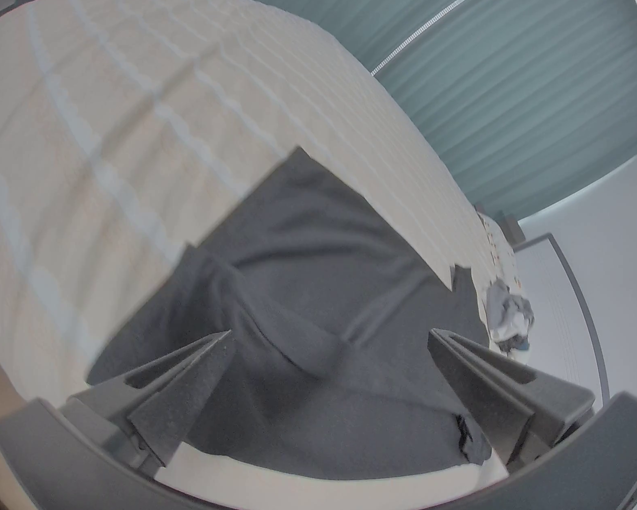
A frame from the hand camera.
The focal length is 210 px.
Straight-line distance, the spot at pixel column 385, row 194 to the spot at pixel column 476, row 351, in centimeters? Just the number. 32.5
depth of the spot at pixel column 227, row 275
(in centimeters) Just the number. 14.0
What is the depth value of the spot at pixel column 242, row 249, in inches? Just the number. 6.0
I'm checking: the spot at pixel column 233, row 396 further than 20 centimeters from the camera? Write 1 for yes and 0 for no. 0
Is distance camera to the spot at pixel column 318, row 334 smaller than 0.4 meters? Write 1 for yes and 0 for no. 1
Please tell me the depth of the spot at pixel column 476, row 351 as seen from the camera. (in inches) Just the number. 2.6
